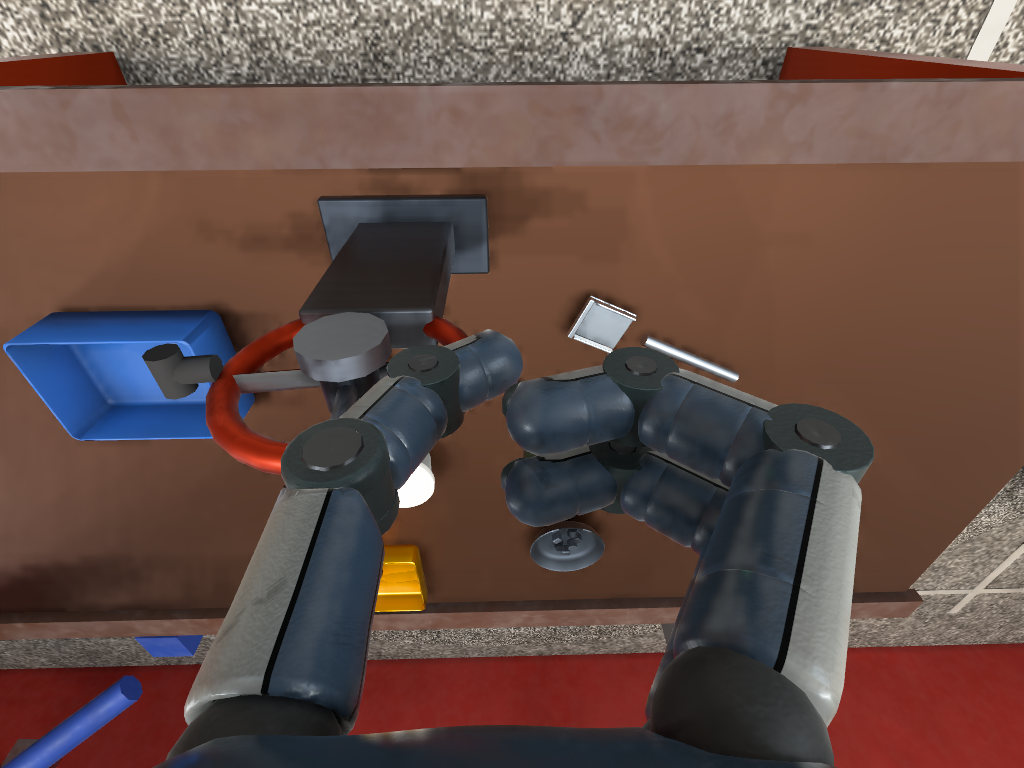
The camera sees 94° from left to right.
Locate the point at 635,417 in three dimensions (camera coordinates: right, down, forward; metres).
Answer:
(0.022, 0.006, 0.084)

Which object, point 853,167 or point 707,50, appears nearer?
point 853,167

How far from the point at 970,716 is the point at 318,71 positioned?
4.24 metres

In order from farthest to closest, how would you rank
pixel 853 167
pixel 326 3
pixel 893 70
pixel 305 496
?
pixel 326 3 > pixel 893 70 > pixel 853 167 > pixel 305 496

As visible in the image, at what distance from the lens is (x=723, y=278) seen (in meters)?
0.50

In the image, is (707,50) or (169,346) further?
(707,50)

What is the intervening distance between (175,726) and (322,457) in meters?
3.67

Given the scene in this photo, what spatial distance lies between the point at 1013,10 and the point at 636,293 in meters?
1.33

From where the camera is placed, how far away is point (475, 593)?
2.866 ft

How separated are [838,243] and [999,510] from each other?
8.512 ft

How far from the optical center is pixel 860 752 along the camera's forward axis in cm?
253.9

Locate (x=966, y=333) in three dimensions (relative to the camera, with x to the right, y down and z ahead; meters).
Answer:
(0.524, -0.058, 0.553)

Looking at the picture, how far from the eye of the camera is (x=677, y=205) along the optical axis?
1.498ft

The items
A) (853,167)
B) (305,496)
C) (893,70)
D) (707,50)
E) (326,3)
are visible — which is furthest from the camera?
(707,50)

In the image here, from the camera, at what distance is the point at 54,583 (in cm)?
82.4

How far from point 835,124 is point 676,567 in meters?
0.69

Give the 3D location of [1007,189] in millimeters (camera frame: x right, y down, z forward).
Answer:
(470, -184, 454)

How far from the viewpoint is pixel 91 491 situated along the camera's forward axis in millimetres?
684

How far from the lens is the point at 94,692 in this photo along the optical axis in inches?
109.57

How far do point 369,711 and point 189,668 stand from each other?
3.804 feet

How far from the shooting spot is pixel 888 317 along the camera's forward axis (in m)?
0.54

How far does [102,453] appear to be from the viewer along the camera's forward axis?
2.095ft

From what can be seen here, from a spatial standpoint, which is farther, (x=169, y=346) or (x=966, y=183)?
(x=966, y=183)
